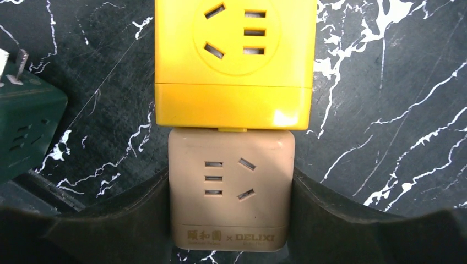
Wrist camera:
How wide is the tan plug adapter from the gripper's point of view, in mm?
I'd estimate 53 mm.
the depth at the tan plug adapter, in mm?
The tan plug adapter sits about 100 mm away.
